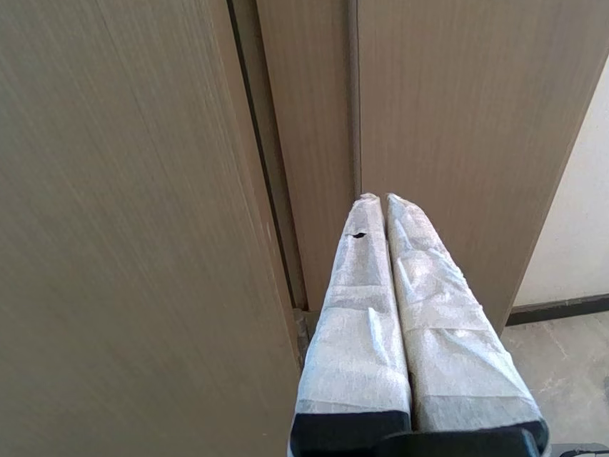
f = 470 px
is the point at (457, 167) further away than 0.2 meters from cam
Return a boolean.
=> True
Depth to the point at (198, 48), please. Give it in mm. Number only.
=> 228
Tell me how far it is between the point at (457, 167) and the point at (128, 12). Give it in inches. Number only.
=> 9.9
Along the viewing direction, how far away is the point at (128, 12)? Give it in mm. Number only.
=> 215
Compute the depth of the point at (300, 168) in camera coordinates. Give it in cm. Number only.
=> 37.5
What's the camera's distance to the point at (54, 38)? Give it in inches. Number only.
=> 8.7
